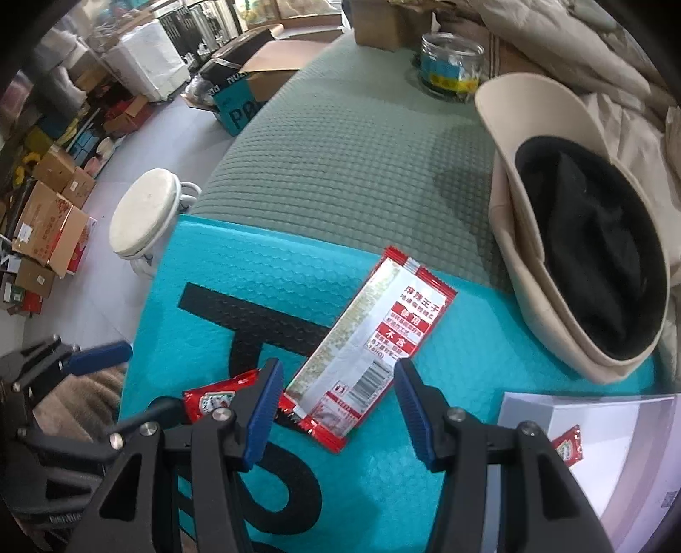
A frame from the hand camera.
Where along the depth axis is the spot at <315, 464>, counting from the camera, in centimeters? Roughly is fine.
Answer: approx. 16 centimeters
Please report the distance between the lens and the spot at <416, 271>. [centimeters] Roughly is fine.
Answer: approx. 17 centimeters
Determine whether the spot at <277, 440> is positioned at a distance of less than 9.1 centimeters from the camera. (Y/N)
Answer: N
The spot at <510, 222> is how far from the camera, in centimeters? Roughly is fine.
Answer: approx. 17 centimeters
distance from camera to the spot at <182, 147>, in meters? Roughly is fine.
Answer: approx. 1.17 meters
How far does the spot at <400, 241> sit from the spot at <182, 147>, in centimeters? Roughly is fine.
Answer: approx. 160 centimeters
